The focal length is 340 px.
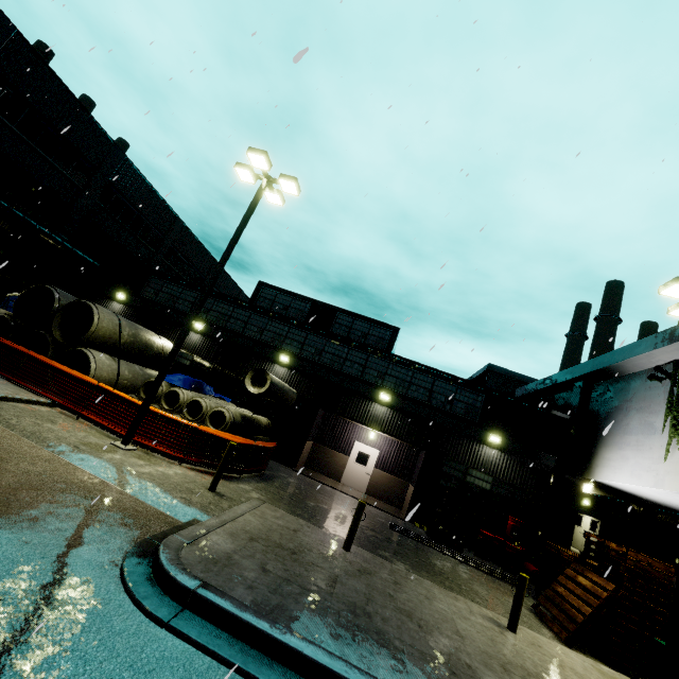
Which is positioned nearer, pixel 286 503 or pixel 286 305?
pixel 286 503

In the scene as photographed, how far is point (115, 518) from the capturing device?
19.9 feet

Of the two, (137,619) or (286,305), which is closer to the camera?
(137,619)

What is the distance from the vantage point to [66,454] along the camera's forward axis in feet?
25.8

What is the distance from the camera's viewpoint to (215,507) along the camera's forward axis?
26.8 feet

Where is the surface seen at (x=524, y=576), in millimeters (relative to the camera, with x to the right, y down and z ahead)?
(4307, 5517, 7898)

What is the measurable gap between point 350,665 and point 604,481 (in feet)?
51.7

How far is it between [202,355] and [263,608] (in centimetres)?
1753

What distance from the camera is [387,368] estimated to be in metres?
19.3

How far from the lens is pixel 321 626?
4.90 metres

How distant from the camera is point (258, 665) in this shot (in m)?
3.98

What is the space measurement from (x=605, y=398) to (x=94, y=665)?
20.6m

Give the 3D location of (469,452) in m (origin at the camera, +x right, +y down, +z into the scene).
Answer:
(6.66, 5.79, 17.41)

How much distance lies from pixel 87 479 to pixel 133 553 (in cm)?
300

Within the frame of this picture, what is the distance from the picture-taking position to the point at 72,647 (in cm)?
335

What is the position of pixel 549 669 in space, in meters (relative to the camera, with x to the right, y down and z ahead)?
(4.02, 6.35, 6.52)

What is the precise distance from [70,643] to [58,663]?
0.26 m

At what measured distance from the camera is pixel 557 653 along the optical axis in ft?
24.7

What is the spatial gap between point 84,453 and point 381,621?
752 cm

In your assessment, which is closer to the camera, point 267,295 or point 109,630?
point 109,630

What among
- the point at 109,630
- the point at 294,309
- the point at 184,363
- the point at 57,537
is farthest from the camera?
the point at 294,309

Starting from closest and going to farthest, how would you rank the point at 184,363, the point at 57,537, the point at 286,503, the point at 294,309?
1. the point at 57,537
2. the point at 286,503
3. the point at 184,363
4. the point at 294,309

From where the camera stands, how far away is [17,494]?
554 cm
